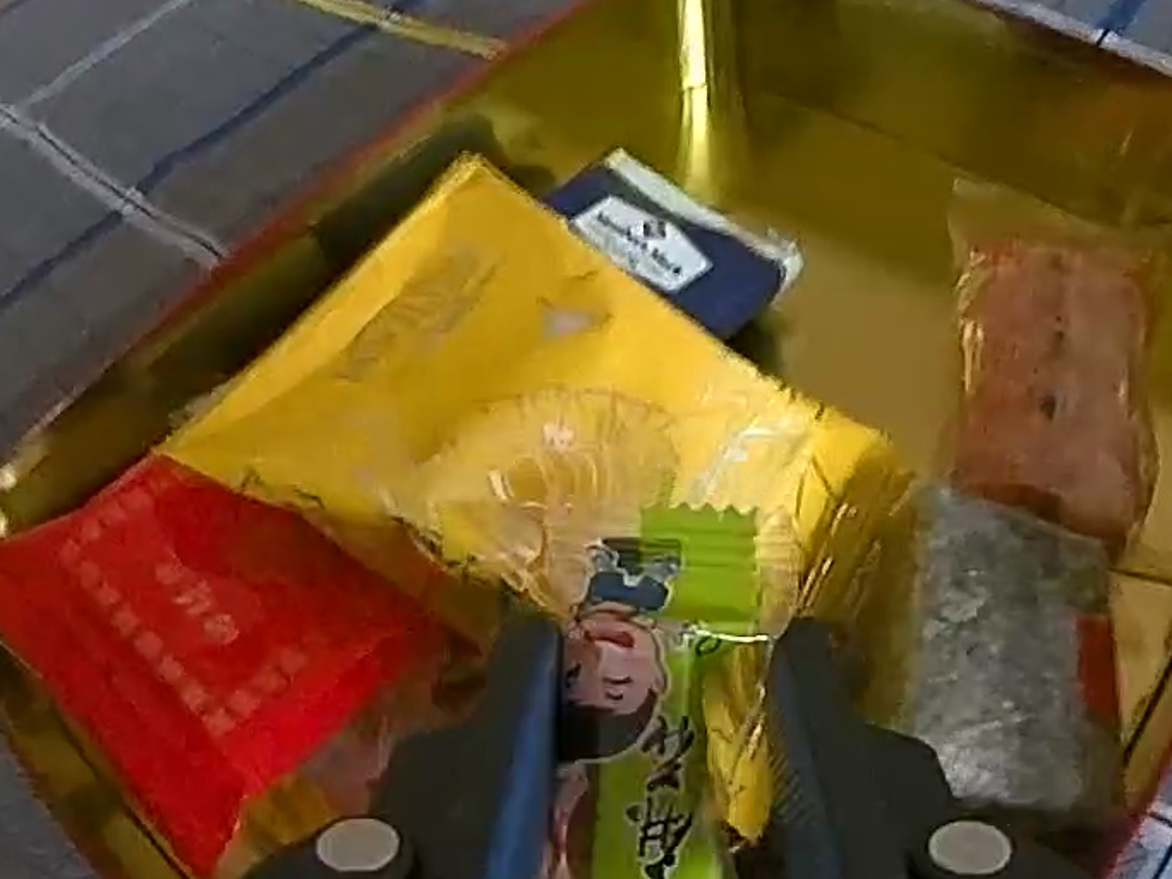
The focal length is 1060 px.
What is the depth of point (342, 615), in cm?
13.5
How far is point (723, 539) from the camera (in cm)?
12.1
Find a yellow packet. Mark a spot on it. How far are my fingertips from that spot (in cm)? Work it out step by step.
Where the fingertips would meet: at (666, 655), depth: about 12.9 cm
Yellow packet: at (483, 397), depth: about 14.9 cm
Ahead = object depth - fingertip depth = 14.9 - 12.9 = 2.0 cm
Right of the fingertips: about -2.6 cm
Down from the fingertips: about -3.2 cm
Distance = sqrt(ahead^2 + right^2 + down^2) = sqrt(2.0^2 + (-2.6)^2 + (-3.2)^2) = 4.6 cm
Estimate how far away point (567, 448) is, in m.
0.141
